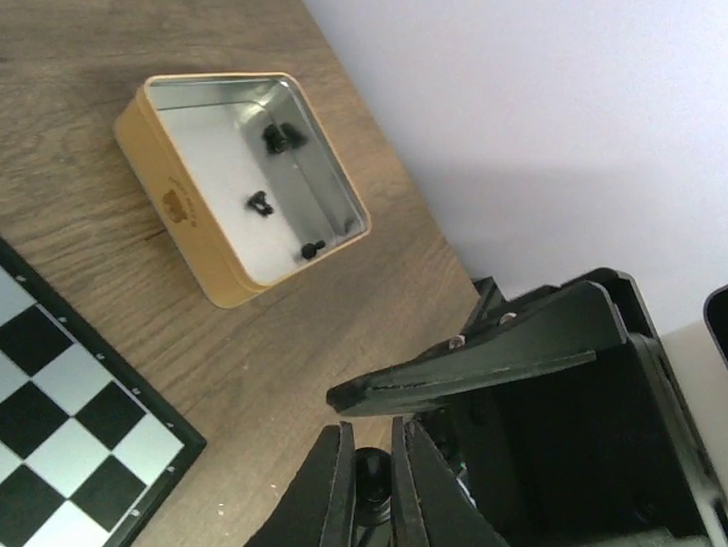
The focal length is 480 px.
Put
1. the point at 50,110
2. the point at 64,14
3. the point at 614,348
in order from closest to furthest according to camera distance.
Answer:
the point at 614,348 → the point at 50,110 → the point at 64,14

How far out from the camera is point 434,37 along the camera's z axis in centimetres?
65.9

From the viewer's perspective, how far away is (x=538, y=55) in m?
0.614

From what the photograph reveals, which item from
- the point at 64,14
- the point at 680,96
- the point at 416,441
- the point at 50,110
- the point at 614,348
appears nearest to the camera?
the point at 416,441

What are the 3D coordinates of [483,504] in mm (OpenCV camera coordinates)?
(40, 77, 158)

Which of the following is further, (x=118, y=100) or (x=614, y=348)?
(x=118, y=100)

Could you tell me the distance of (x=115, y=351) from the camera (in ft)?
1.027

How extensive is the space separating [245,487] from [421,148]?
548 millimetres

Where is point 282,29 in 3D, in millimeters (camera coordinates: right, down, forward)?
(-103, -307, 604)

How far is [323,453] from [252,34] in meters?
0.583

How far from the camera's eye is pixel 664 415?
0.122m

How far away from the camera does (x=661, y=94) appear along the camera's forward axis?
0.572 meters

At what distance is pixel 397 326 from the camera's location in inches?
22.32

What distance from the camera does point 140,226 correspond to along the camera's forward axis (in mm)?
373

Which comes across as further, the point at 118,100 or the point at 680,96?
the point at 680,96

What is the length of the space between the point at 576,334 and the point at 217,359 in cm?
31.4

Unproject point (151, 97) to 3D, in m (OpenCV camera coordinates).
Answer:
(-0.171, -0.141, 0.385)

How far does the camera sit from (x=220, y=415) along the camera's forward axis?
1.205 ft

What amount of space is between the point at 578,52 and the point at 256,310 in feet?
1.659

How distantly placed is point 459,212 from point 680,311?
1.149 feet

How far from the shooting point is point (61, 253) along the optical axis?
325 millimetres

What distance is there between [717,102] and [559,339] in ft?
1.965

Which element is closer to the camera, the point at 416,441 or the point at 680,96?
the point at 416,441
